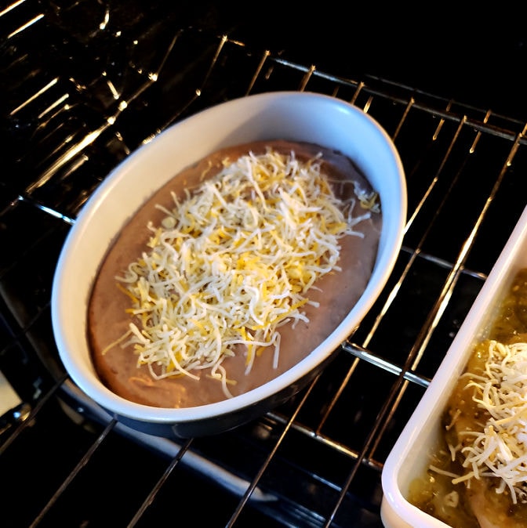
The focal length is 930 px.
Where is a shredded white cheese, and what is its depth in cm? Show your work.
Position in the image: (236, 263)
Endpoints: (137, 359), (325, 176)
Size in pixels = √((325 − 137)² + (359 − 176)²) = 262 px
Actual size ≈ 14.7 cm
Distance from the camera = focal length × actual size / size in pixels = 930 × 14.7 / 262 = 52.2 cm
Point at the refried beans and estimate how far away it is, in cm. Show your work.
Position in the image: (292, 338)
Endpoints: (96, 366), (376, 201)
Size in pixels = √((376 − 96)² + (366 − 201)²) = 325 px
Actual size ≈ 17.8 cm
Distance from the camera = focal length × actual size / size in pixels = 930 × 17.8 / 325 = 50.9 cm
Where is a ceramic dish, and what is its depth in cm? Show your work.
Position in the image: (168, 164)
Endpoints: (77, 383), (356, 107)
Size in pixels = √((356 − 77)² + (383 − 107)²) = 392 px
Actual size ≈ 22.9 cm
Distance from the camera = focal length × actual size / size in pixels = 930 × 22.9 / 392 = 54.3 cm
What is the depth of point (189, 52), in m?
0.617
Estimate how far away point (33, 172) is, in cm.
56.4
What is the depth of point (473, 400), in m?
0.446
